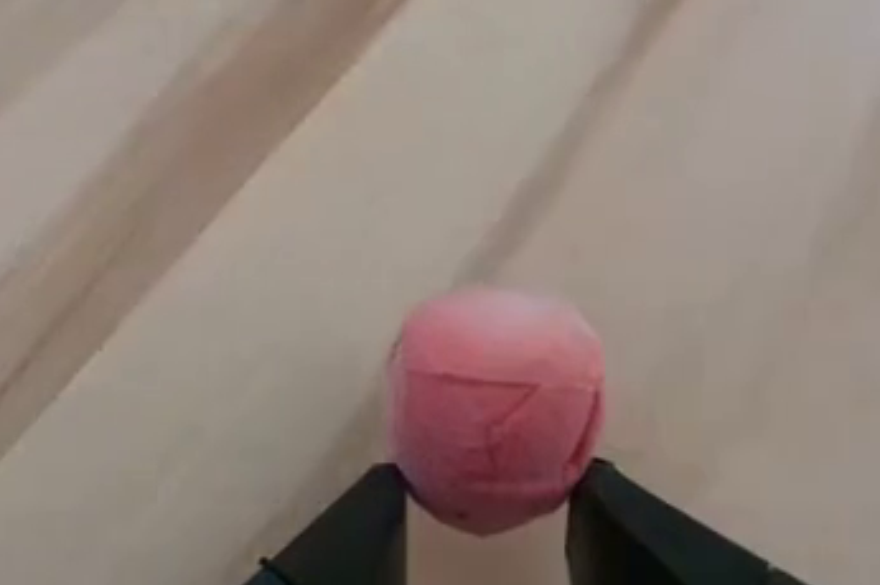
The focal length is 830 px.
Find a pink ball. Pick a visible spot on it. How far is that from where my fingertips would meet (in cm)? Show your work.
Where the fingertips would meet: pixel (483, 496), depth ~ 10.9 cm
Pink ball: pixel (494, 354), depth ~ 9.4 cm
Ahead = object depth - fingertip depth = 9.4 - 10.9 = -1.5 cm
Right of the fingertips ~ 0.0 cm
Down from the fingertips ~ -1.9 cm
Straight-line distance = sqrt(ahead**2 + right**2 + down**2) = sqrt((-1.5)**2 + 0.0**2 + (-1.9)**2) = 2.4 cm
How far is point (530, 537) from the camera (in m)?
0.129
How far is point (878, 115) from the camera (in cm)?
17.0
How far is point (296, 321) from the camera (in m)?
0.141
